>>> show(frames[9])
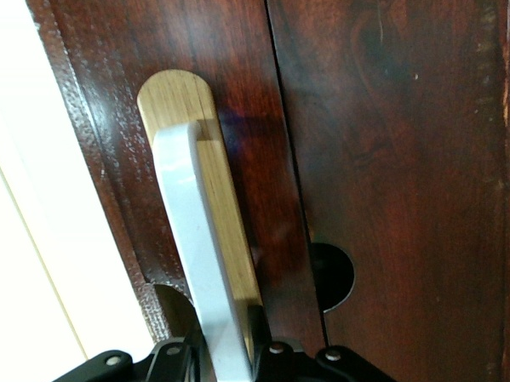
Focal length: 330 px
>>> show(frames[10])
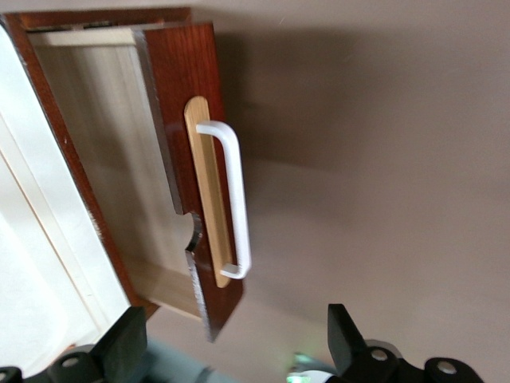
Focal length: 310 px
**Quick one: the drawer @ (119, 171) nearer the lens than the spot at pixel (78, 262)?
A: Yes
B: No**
B: No

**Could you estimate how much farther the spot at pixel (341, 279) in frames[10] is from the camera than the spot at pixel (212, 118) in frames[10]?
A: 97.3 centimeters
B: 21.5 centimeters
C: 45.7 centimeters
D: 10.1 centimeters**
B: 21.5 centimeters

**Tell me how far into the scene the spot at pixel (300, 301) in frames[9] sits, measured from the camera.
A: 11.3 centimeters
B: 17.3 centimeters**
B: 17.3 centimeters

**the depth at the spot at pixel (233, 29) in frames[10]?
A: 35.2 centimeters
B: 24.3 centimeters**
A: 35.2 centimeters

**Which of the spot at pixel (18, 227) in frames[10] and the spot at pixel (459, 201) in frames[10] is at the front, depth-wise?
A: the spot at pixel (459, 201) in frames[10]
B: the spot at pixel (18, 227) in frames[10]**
B: the spot at pixel (18, 227) in frames[10]

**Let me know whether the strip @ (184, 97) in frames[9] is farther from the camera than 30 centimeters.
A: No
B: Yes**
A: No

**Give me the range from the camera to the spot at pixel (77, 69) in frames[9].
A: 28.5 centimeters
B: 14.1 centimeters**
B: 14.1 centimeters

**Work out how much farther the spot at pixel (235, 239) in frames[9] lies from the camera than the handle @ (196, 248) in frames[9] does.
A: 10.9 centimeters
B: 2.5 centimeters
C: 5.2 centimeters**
B: 2.5 centimeters

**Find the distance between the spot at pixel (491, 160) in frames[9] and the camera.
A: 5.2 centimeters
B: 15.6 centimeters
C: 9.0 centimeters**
B: 15.6 centimeters

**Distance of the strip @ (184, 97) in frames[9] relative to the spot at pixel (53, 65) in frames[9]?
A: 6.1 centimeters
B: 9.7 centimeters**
A: 6.1 centimeters

